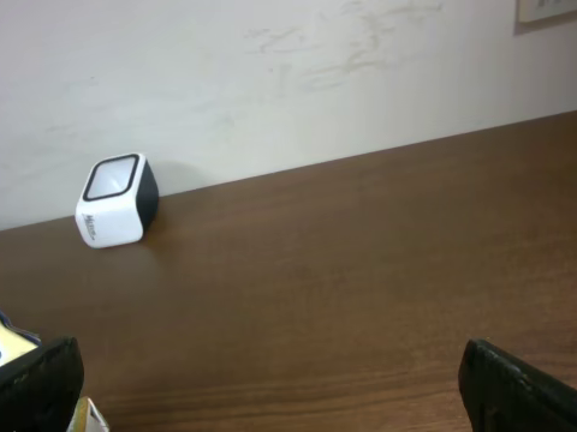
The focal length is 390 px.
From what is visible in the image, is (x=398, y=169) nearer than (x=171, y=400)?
No

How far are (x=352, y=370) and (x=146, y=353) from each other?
7.15 inches

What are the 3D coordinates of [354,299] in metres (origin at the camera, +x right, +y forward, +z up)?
(0.058, 0.348, -0.074)

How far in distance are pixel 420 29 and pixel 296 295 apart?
0.405 metres

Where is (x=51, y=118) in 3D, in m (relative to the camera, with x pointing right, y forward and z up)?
(-0.362, 0.574, 0.150)

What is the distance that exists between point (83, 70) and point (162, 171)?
0.182 meters

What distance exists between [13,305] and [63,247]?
119 millimetres

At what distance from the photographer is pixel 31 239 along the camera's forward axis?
60.3 cm

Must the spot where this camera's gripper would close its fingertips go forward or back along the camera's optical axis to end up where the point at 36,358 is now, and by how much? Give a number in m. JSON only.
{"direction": "back", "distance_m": 0.019}

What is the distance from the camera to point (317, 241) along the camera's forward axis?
17.13 inches

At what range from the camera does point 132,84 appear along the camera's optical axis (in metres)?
0.554

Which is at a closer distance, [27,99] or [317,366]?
[317,366]

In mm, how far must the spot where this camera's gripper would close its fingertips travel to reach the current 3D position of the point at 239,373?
228

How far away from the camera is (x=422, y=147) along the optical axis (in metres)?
0.591

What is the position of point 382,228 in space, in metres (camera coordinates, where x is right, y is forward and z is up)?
(0.102, 0.430, -0.014)

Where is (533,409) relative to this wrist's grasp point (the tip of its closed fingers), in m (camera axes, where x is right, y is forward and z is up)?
(0.049, -0.023, -0.001)

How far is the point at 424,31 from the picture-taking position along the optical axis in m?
0.533

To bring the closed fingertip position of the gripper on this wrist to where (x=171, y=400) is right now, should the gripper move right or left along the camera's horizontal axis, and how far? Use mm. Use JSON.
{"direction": "left", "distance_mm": 84}

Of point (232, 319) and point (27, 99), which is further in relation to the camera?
point (27, 99)

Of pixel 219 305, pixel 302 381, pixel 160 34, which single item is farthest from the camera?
pixel 160 34

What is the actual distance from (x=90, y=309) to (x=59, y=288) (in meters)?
0.083

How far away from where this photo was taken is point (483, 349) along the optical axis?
8.8 centimetres

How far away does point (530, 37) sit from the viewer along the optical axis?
1.776 feet

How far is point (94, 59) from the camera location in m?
0.535

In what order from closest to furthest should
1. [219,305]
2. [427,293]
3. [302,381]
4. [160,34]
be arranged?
[302,381] < [427,293] < [219,305] < [160,34]

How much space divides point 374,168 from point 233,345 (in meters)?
0.337

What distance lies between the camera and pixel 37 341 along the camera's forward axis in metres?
0.318
